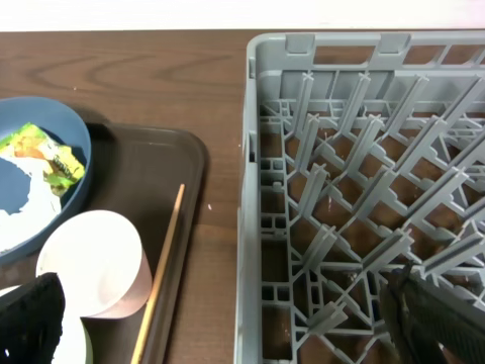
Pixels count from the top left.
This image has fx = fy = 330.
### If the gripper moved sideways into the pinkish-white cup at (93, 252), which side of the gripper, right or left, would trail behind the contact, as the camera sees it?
right

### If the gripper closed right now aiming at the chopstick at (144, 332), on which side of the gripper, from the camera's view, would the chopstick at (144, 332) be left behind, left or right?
left

